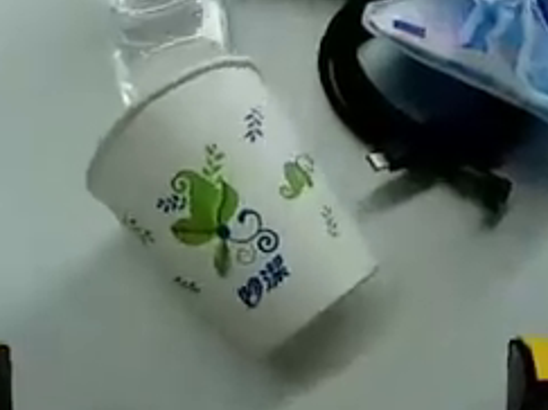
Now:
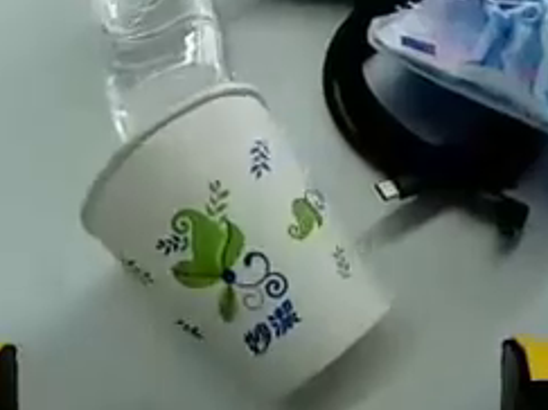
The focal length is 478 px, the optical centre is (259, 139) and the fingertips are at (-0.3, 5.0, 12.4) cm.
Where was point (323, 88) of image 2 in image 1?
[318, 69]
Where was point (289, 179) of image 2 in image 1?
[282, 144]
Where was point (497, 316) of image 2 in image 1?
[481, 286]
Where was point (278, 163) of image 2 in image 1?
[271, 129]
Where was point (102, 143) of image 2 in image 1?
[107, 114]
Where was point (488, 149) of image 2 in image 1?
[474, 131]
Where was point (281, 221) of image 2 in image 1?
[273, 182]
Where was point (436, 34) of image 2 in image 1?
[426, 19]
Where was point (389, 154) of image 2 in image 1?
[379, 130]
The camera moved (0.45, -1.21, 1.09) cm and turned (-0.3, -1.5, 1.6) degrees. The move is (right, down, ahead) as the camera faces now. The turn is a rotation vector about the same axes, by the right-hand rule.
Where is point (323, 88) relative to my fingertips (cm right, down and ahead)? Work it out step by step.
In image 1: (318, 69)
Lens distortion: small
Without the rotation = (318, 69) rotated by (0.3, 1.5, -1.6) degrees = (329, 64)
Disparity in y = 64 − 88 = -24 px
Pixels from centre = 64 − 139 = -75 px
Depth = (focal length × move down − pixels from centre × move ahead) ÷ disparity = (478 × (-1.21) − (-75) × 1.09) ÷ (-24) = (-578.38 − (-81.75)) ÷ (-24) = -496.63 ÷ (-24) = 20.7 cm
Right of the camera = (x − centre x) × depth ÷ focal length = (323 − 259) × 20.7 ÷ 478 = 2.8 cm
Down from the camera = (y − centre y) × depth ÷ focal length = (88 − 139) × 20.7 ÷ 478 = -2.2 cm
From the fingertips = (right, down, depth) − fingertips = (2.8, -2.2, 20.7) − (-0.3, 5.0, 12.4) = (3.1, -7.2, 8.3) cm
Between the fingers? no
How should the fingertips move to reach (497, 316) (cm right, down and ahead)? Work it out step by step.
In image 1: (481, 286)
Lens distortion: too large to triangulate
Depth by eye ≈ 15.6 cm
Right of the camera ≈ 9.0 cm
Down from the camera ≈ 6.7 cm
From the fingertips = (right, down, depth) − fingertips = (9.0, 6.7, 15.6) − (-0.3, 5.0, 12.4) = (9.3, 1.7, 3.2) cm
Between the fingers? no
